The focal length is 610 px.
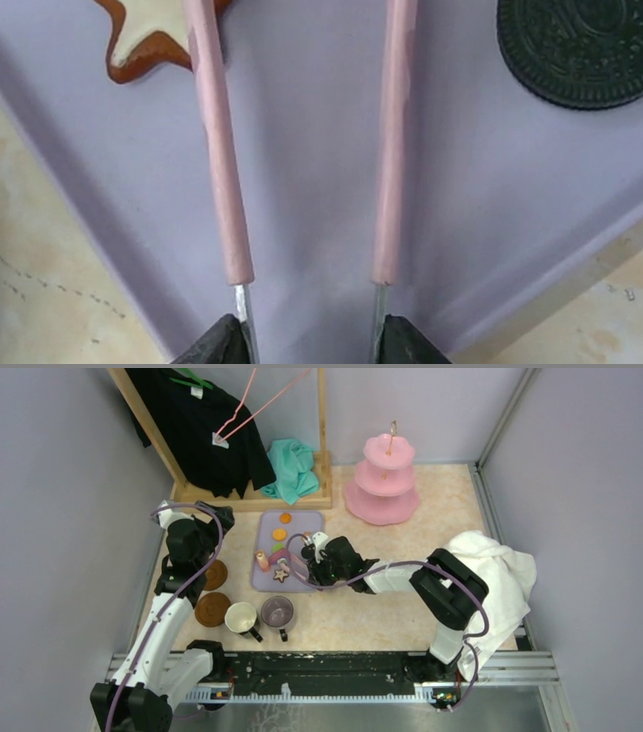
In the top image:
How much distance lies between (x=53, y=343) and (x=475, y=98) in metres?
0.15

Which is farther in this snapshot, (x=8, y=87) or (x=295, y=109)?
(x=8, y=87)

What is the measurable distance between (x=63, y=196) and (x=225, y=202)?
0.06 meters

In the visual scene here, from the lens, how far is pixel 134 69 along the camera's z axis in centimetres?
17.9

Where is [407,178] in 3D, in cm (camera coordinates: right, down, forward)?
(2.3, -0.1, 16.2)

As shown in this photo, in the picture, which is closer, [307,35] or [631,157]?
[631,157]

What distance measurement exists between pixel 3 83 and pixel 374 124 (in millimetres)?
116

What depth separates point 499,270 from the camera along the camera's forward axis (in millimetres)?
153

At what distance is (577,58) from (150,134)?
118 millimetres

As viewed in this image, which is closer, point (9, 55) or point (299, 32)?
point (299, 32)

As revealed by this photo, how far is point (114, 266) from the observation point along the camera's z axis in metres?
0.17

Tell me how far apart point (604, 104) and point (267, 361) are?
109 mm

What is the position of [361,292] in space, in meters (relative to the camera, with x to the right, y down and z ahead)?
(0.011, 0.030, 0.161)

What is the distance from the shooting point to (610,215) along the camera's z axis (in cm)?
14.6

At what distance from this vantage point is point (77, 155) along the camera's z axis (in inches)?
7.43

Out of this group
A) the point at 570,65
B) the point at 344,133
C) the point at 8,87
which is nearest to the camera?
the point at 570,65

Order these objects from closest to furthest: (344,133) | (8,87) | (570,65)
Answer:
(570,65)
(344,133)
(8,87)

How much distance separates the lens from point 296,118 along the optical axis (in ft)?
0.56

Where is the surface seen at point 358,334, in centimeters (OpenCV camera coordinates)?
(1.0, 4.1, 16.0)

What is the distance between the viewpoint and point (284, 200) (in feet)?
0.56

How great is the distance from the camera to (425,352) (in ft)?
0.37

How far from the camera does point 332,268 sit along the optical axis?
16.4 cm

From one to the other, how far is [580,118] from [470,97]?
0.03 meters
